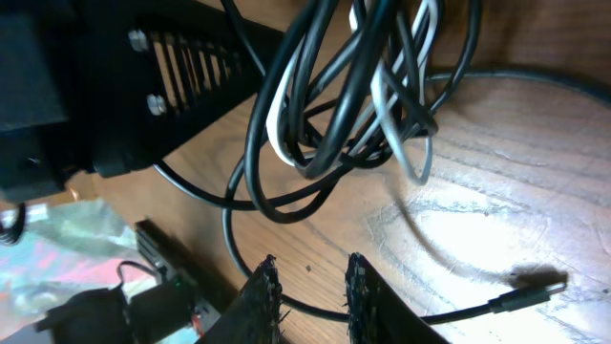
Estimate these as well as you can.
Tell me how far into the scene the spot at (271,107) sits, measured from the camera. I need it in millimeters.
About 104 millimeters.
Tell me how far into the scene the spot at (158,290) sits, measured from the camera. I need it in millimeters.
About 382 millimeters.
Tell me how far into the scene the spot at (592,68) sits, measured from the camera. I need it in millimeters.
About 123 millimeters.
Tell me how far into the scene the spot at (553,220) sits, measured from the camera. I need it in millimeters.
About 141 millimeters.
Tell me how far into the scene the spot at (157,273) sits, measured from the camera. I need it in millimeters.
About 447 millimeters.
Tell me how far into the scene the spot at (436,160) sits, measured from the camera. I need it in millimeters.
About 174 millimeters.
